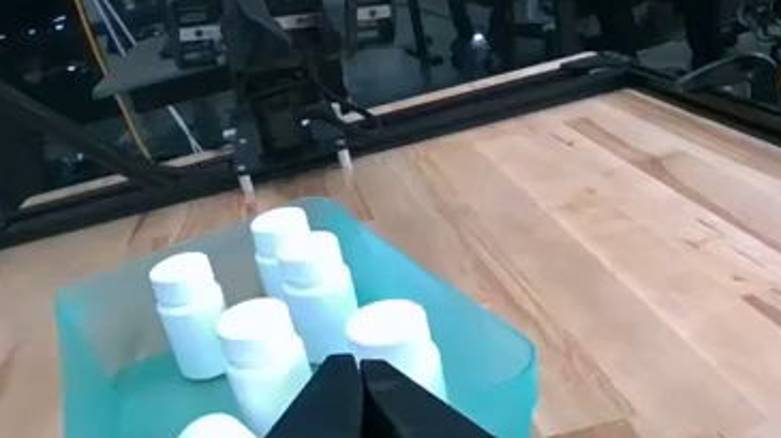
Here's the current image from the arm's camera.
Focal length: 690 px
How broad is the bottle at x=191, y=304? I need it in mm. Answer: around 37mm
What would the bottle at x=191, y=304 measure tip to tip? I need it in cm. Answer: around 7.7cm
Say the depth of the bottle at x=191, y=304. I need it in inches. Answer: around 15.8in
